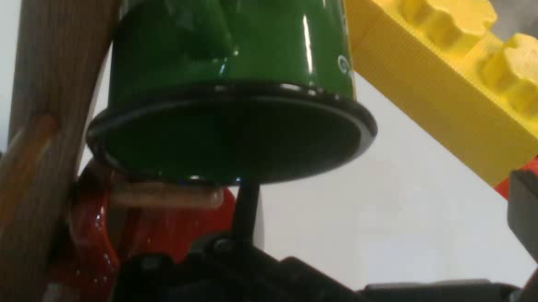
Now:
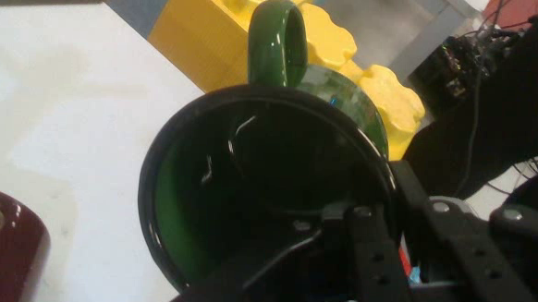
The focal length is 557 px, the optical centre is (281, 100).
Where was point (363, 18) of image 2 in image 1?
out of view
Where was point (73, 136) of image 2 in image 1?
hidden
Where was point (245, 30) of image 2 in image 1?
[375, 2]
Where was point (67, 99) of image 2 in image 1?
hidden
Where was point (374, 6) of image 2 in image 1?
out of view
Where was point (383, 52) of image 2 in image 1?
[503, 23]
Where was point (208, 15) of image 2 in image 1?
out of view
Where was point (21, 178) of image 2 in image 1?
hidden
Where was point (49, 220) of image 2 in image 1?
hidden
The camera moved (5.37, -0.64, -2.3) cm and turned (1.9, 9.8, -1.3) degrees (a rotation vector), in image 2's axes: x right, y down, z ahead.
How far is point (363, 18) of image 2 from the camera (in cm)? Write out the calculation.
Same point in image 1: out of view, so can't triangulate
Depth ≈ 228.4 cm
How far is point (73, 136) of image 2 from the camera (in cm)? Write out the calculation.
Same point in image 1: hidden, so can't triangulate
Depth ≈ 47.8 cm
